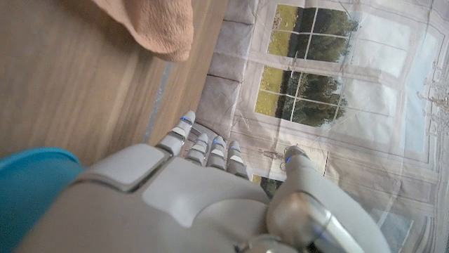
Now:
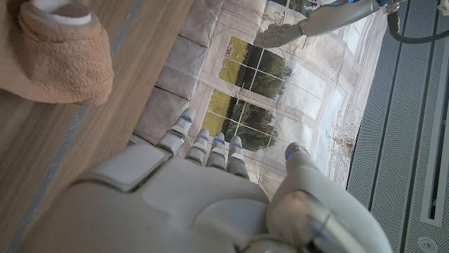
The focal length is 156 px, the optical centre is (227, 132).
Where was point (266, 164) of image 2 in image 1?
[334, 139]
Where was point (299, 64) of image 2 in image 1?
[367, 13]
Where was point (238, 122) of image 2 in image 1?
[294, 97]
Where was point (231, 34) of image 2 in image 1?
[278, 3]
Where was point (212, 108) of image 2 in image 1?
[265, 86]
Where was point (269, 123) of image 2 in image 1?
[334, 91]
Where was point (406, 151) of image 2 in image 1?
out of view
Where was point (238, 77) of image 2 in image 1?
[290, 47]
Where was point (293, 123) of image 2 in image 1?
[367, 85]
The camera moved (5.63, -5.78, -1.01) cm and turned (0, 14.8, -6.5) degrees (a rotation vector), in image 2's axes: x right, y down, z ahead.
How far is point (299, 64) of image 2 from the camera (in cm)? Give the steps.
Same point in image 1: (367, 13)
Lens distortion: small, but non-square pixels can throw off triangulation
Estimated depth: about 58.9 cm
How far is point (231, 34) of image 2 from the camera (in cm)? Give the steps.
Same point in image 1: (278, 3)
Lens distortion: small, but non-square pixels can throw off triangulation
Estimated depth: about 56.4 cm
